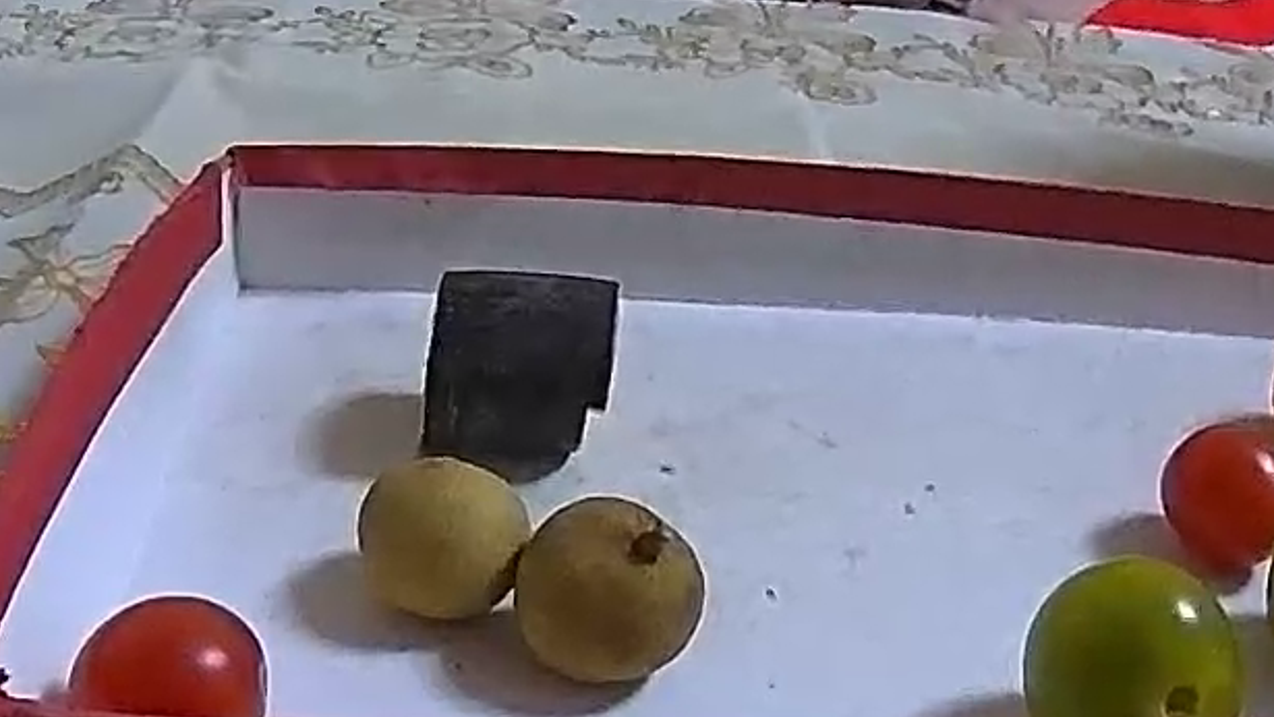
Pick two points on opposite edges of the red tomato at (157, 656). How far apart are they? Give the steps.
Physical size ≈ 2.6 cm
Edge pixels: (78, 651), (266, 665)
Size in the image = sqrt((266 - 78)^2 + (665 - 651)^2) = 189 px
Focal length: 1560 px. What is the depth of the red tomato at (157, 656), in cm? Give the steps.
Depth = focal length * physical size / size in the image = 1560 * 2.6 / 189 = 21.5 cm
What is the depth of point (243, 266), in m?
0.339
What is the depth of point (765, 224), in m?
0.343
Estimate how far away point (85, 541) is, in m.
0.246
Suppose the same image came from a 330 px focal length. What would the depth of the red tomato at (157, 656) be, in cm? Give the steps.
Depth = focal length * physical size / size in the image = 330 * 2.6 / 189 = 4.5 cm
